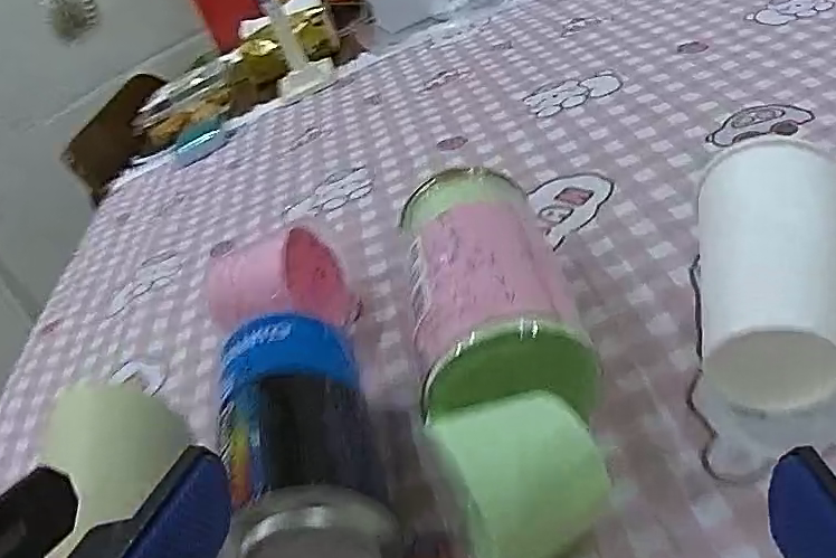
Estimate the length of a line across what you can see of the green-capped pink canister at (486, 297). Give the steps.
True size ≈ 5.8 cm
Opposite edges: (412, 307), (566, 288)
Size in the image = √((566 - 412)² + (307 - 288)²) = 155 px
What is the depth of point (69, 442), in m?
0.238
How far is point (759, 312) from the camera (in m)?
0.212
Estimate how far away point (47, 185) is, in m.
1.253
